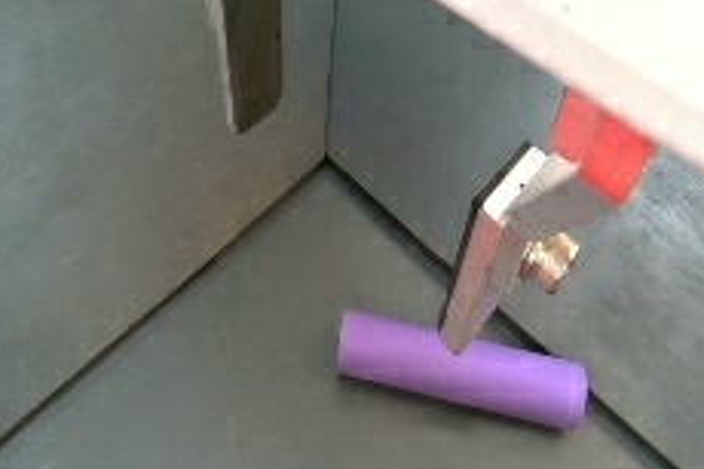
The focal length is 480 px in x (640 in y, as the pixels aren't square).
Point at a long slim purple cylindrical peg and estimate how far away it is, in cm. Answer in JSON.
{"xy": [503, 381], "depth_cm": 28.9}
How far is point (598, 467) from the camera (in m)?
0.29
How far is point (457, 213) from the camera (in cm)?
35.3
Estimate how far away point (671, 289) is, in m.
0.29
